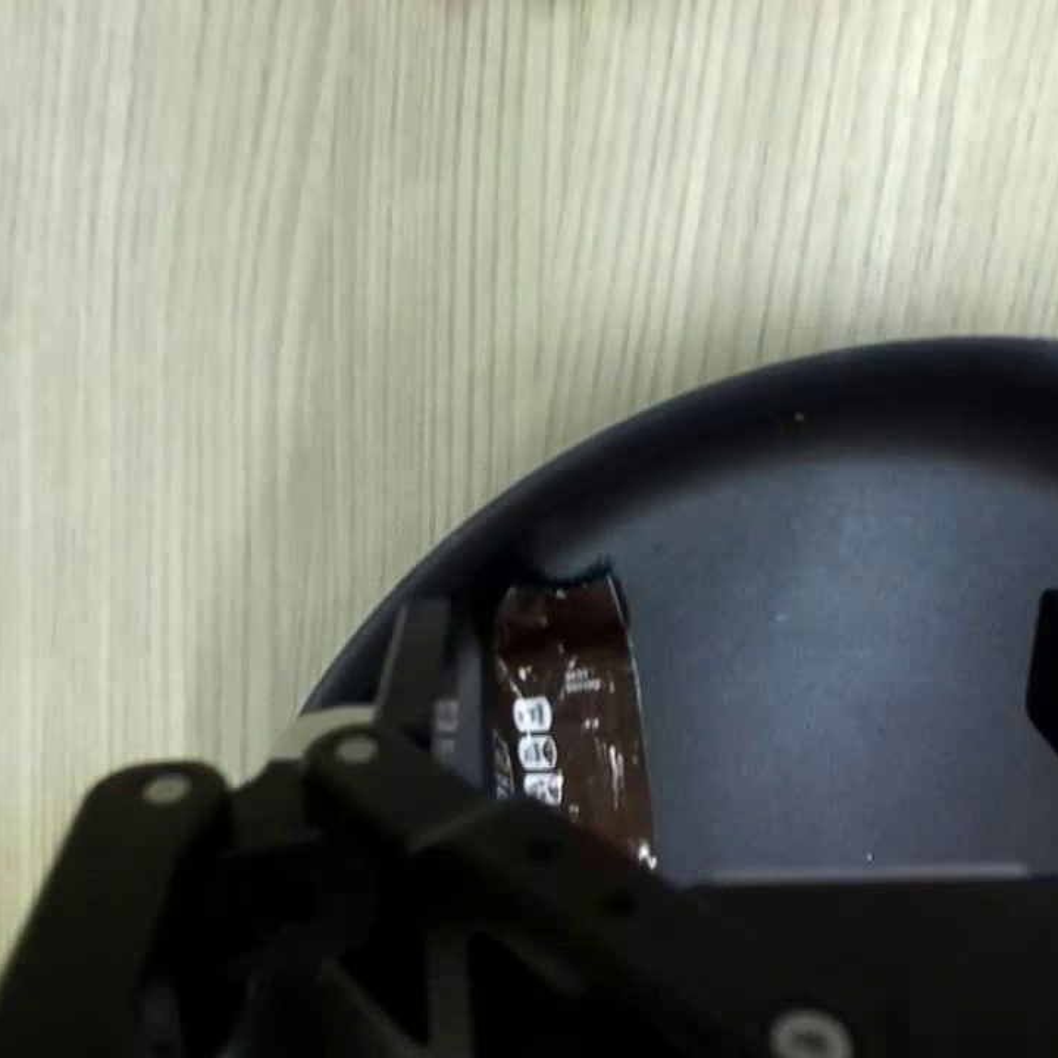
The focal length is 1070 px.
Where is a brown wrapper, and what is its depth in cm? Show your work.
Location: (569, 722)
Edges: (493, 737), (640, 720)
Span in pixels = √((640 - 493)² + (737 - 720)²) = 148 px
True span ≈ 3.2 cm
Depth = focal length × true span / span in pixels = 1070 × 3.2 / 148 = 23.1 cm
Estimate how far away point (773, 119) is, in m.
0.23
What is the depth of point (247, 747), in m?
0.26
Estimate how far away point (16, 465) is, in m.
0.24
